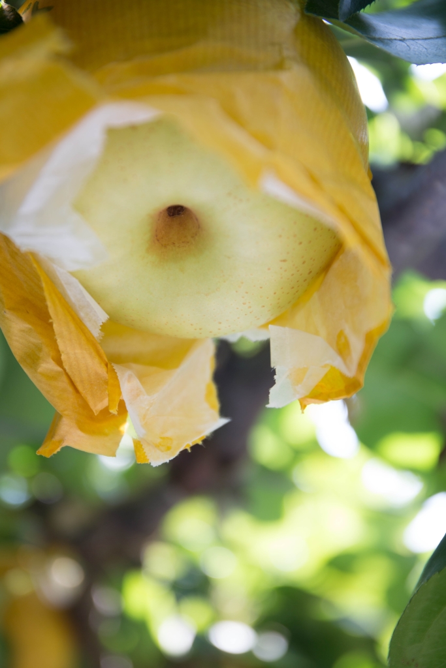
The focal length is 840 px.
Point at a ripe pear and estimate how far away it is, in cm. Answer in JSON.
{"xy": [191, 238], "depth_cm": 29.3}
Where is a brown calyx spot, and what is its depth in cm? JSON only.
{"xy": [176, 226], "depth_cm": 29.4}
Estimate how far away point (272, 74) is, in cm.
25.1
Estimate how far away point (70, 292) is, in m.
0.297
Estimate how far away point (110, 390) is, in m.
0.315
